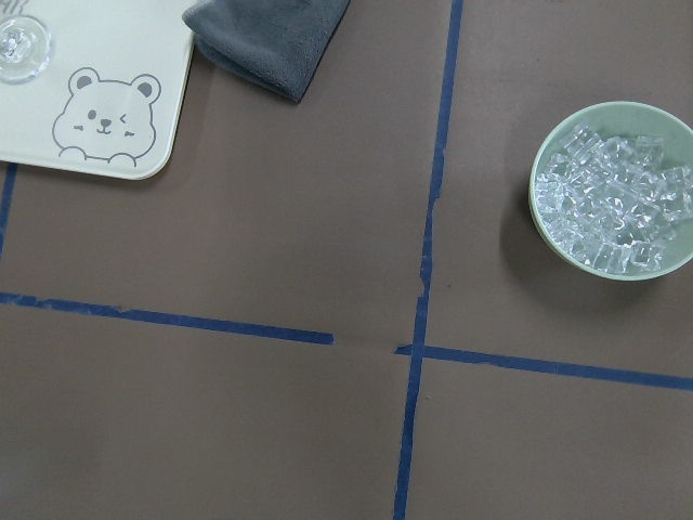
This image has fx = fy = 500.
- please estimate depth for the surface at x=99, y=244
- About 459 millimetres.
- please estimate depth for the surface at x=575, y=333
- About 416 millimetres.
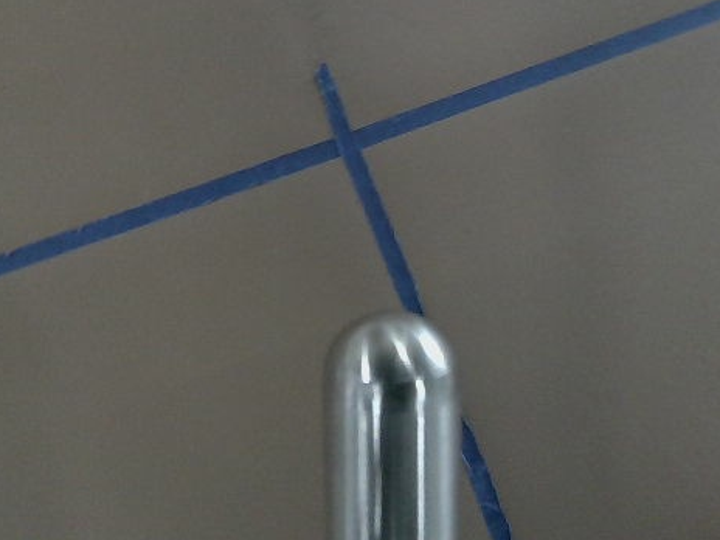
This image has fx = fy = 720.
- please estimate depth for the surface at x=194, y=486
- About 323 millimetres.
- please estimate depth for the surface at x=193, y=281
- About 332 millimetres.
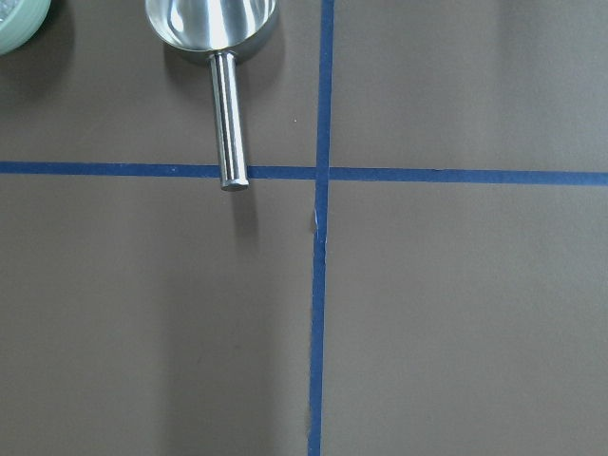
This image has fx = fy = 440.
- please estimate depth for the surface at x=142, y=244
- About 352 millimetres.
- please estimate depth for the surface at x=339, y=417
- About 343 millimetres.
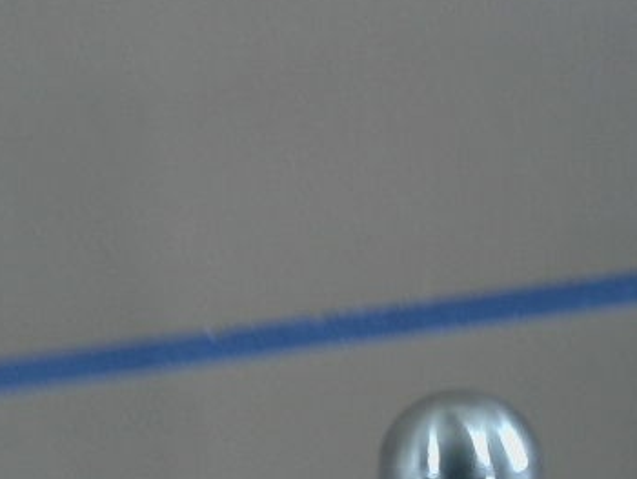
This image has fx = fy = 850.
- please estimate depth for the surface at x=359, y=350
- About 264 millimetres.
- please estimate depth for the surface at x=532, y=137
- About 264 millimetres.
